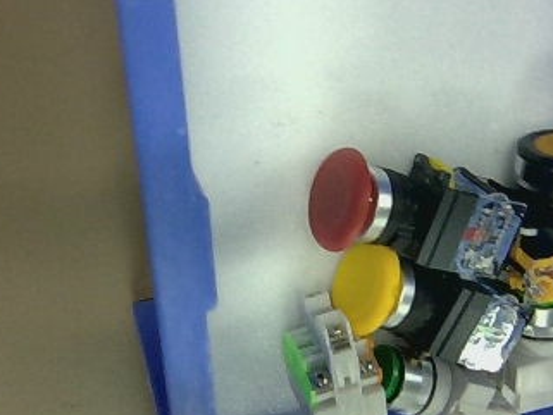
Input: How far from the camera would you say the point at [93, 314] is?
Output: 33.9 centimeters
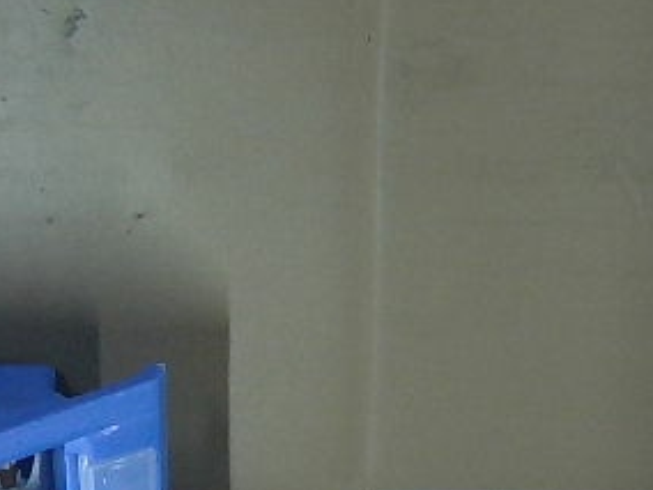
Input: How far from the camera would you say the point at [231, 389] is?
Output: 46.2 centimeters
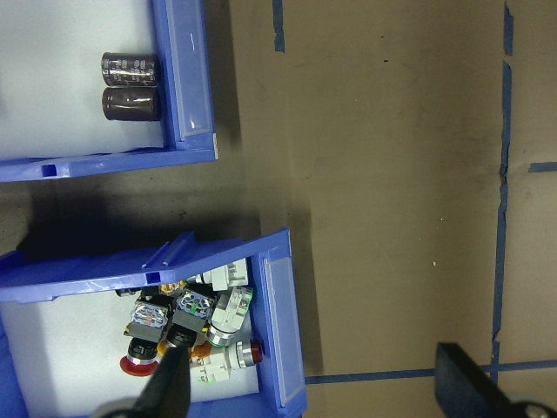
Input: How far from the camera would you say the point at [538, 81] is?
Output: 42.7 centimeters
